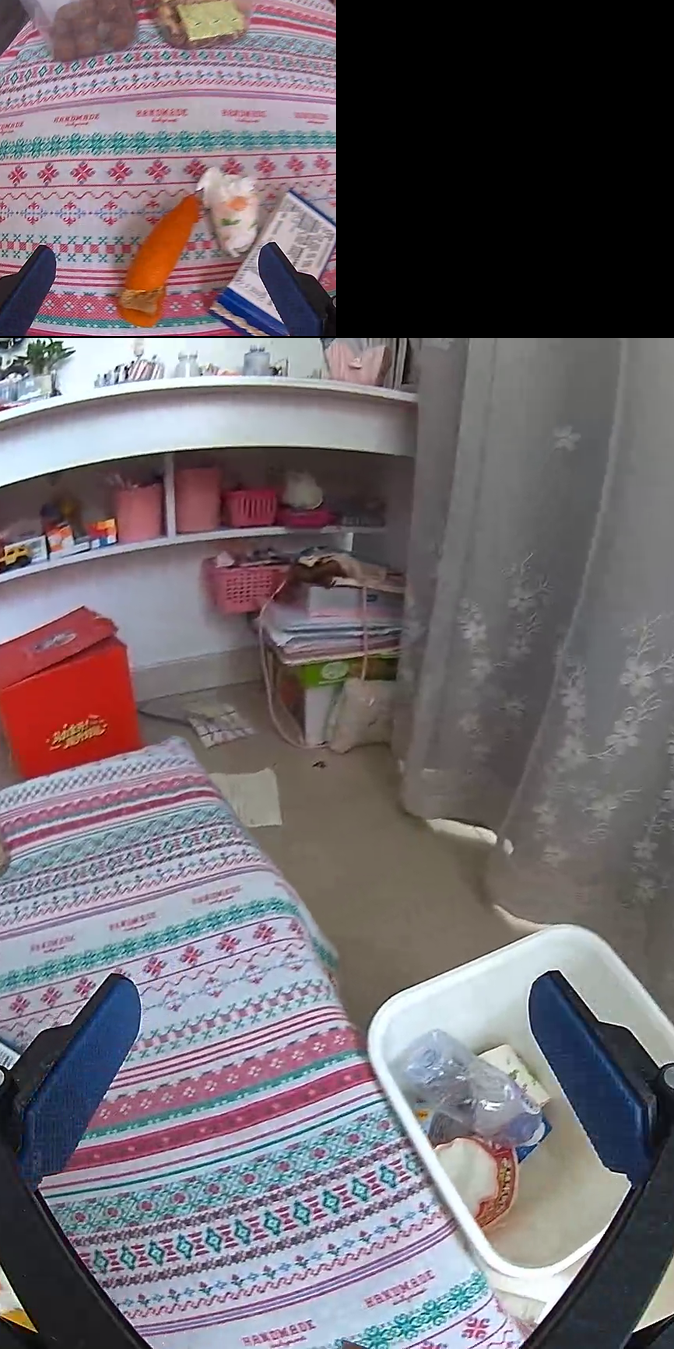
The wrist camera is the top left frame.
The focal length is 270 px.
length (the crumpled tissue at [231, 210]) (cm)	5.7
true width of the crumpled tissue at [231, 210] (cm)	3.4
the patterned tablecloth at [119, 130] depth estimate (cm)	21.3
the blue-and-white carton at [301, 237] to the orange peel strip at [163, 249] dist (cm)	9.6
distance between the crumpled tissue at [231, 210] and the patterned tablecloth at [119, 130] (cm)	10.7
